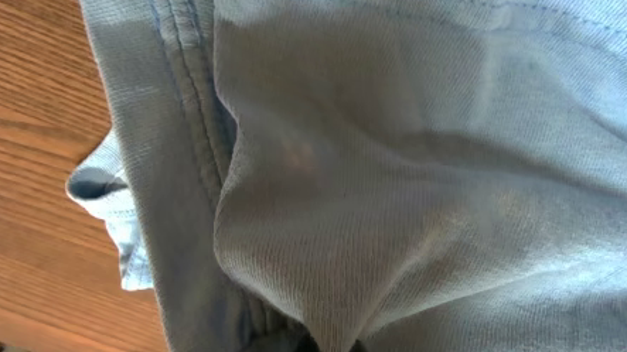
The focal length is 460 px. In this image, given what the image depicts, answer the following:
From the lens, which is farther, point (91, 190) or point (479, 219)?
point (91, 190)

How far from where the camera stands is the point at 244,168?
12.9 cm

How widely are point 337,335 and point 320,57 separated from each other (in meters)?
0.08

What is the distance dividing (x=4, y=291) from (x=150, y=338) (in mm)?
97

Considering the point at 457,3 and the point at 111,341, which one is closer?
the point at 457,3

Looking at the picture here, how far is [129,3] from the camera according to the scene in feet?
0.44

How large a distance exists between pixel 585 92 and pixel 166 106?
120 millimetres

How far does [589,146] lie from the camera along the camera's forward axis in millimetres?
131

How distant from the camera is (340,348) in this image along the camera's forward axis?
0.09 metres

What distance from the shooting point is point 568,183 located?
0.14 meters

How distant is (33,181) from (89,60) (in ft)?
0.28

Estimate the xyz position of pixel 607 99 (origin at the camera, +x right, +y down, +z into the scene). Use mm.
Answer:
(82, -21, 125)

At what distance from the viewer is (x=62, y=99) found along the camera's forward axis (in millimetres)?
173

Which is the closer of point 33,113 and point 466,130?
point 466,130

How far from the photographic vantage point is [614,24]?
11.4 centimetres

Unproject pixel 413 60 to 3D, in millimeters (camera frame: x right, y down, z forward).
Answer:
(28, -32, 128)

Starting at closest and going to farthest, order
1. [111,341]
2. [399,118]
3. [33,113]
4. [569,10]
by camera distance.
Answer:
[569,10] → [399,118] → [33,113] → [111,341]

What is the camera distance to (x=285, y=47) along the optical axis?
0.432ft

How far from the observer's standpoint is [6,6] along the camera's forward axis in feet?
0.50

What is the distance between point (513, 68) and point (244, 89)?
0.07 m

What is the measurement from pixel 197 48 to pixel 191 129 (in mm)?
24

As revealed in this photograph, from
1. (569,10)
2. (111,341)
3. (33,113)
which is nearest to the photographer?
(569,10)

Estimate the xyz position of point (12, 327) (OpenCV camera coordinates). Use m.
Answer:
(-0.218, 0.110, 0.336)
